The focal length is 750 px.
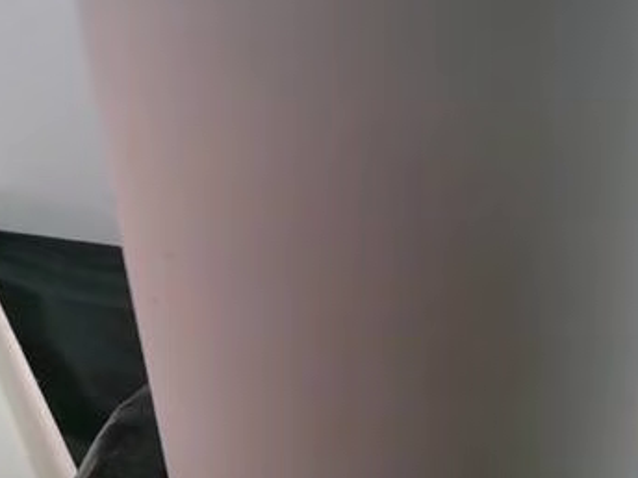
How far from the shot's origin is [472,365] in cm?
5.4

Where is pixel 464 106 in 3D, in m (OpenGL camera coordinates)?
(0.009, 0.008, -0.048)

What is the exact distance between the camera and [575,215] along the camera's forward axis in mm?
51

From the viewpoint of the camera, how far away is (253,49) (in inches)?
1.88

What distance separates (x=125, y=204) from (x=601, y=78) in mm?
35

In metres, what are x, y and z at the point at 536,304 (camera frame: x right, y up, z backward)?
(0.015, -0.005, -0.053)

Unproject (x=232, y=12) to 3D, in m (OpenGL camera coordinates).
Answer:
(-0.005, 0.014, -0.047)

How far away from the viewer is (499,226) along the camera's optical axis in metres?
0.05

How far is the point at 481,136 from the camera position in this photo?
0.159 ft

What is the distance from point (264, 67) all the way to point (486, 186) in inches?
0.64

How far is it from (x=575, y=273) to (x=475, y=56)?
17 mm

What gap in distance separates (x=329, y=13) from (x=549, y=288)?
0.02 metres

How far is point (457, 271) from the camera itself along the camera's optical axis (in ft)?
0.17

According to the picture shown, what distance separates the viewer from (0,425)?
30.2 centimetres

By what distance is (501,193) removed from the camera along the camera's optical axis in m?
0.05

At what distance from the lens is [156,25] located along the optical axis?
49mm
